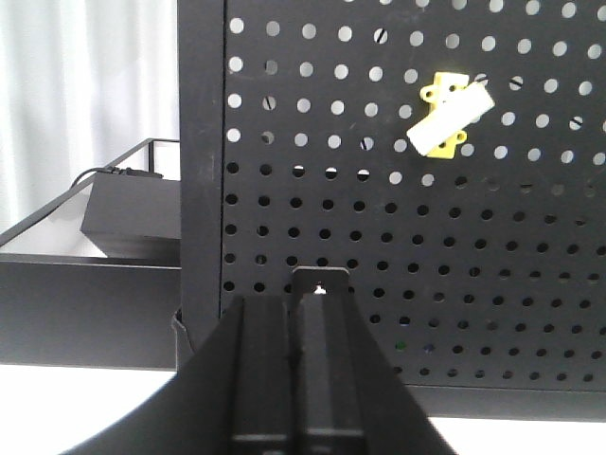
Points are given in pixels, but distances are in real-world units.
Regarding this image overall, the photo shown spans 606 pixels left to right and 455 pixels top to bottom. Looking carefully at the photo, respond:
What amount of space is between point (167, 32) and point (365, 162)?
2.632 feet

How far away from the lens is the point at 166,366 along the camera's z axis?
0.296 m

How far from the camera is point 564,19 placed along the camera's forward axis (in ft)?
0.671

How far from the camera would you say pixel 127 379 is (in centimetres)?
29.1

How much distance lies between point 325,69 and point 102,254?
0.676 ft

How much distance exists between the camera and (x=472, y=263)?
0.792 feet

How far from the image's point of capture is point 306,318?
94 mm

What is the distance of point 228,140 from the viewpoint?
8.58 inches

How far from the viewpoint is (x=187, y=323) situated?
0.249 metres

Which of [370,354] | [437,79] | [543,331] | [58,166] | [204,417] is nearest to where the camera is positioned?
[204,417]

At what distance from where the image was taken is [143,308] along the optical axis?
28.2cm

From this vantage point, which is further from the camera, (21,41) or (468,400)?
(21,41)

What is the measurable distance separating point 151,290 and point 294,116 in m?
0.139

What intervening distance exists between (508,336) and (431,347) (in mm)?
42

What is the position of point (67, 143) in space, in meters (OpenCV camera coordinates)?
(-0.453, -0.128, 0.948)

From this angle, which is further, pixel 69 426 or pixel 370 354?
pixel 69 426

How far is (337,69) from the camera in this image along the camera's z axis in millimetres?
213

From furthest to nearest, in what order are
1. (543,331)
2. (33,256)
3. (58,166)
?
(58,166) → (33,256) → (543,331)

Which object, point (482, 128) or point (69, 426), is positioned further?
point (69, 426)

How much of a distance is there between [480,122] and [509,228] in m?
0.057

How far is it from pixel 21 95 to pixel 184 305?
0.849 meters

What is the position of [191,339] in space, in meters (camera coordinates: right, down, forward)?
(-0.054, 0.072, 0.253)

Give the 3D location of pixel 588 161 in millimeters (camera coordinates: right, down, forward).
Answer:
(142, -22, 225)
